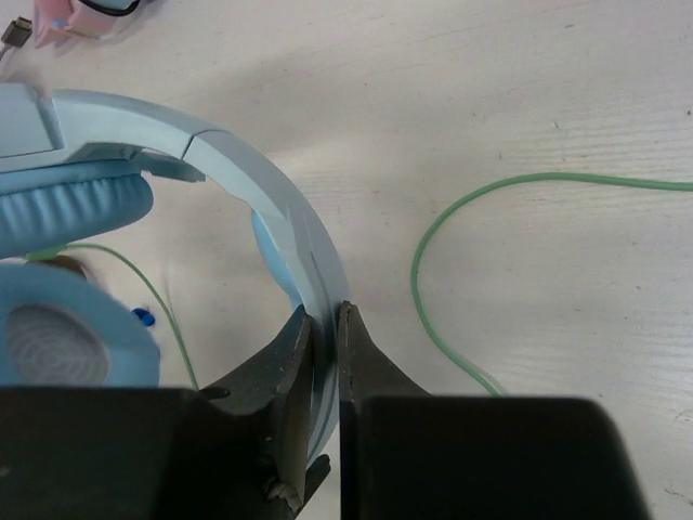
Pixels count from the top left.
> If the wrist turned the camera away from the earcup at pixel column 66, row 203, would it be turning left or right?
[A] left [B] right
B
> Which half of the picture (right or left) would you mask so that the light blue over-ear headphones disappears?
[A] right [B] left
B
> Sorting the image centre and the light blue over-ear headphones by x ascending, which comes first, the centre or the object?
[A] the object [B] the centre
A
